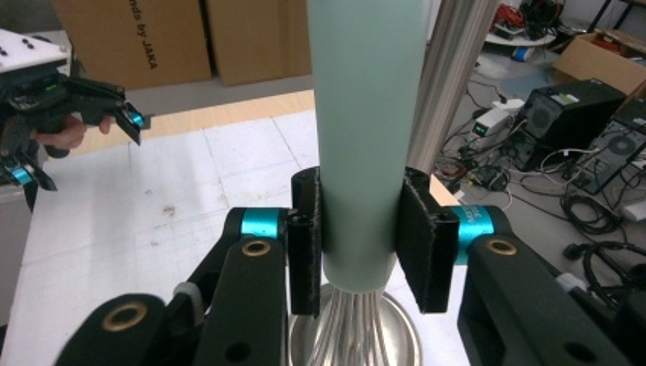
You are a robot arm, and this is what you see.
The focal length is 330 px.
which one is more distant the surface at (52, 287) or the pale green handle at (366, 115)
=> the surface at (52, 287)
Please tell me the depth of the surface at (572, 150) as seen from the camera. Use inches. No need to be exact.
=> 54 inches
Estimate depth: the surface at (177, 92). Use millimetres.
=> 1892 millimetres
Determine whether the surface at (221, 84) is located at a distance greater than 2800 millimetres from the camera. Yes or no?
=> no
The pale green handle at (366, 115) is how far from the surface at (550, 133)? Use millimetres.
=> 1630 millimetres
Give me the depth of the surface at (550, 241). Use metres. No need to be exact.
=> 1.30 metres
